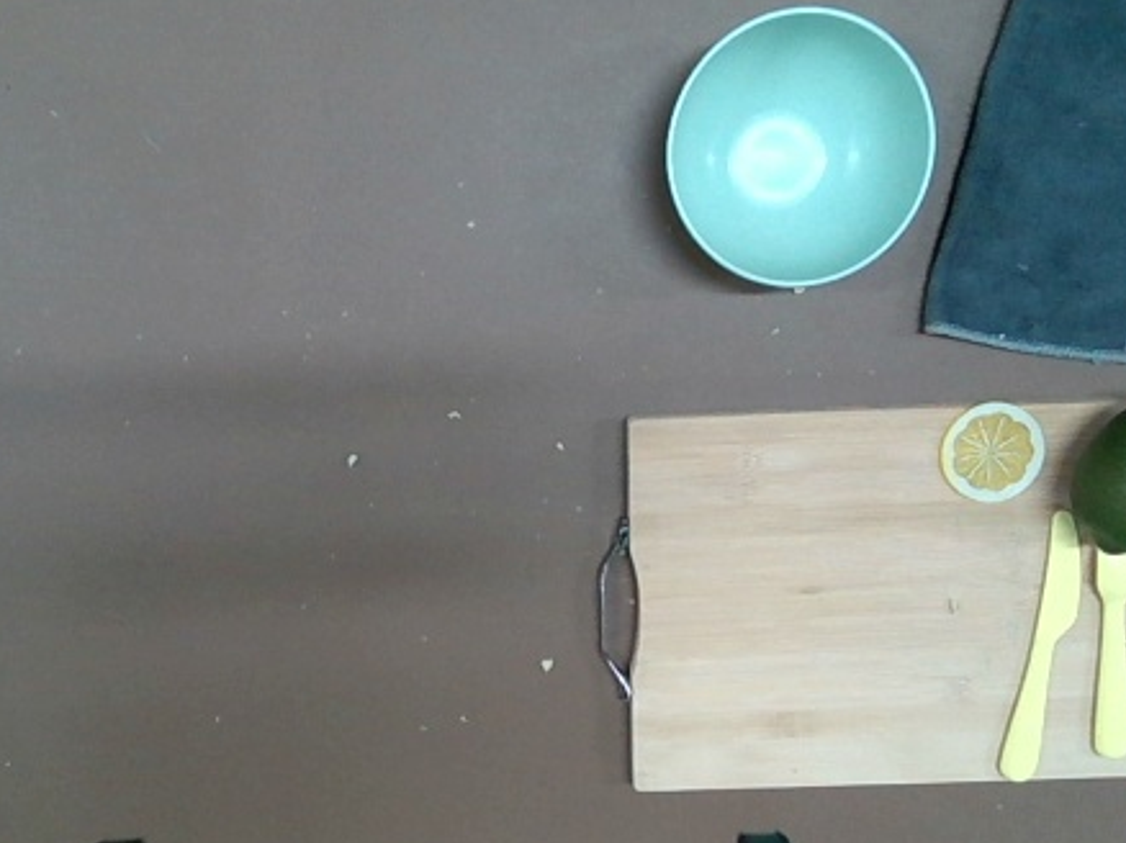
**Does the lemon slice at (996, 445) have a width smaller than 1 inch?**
no

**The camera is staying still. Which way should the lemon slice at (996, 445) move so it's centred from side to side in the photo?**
left

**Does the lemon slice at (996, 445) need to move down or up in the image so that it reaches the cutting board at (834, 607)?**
down

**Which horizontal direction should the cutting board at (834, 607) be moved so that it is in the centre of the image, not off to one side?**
left

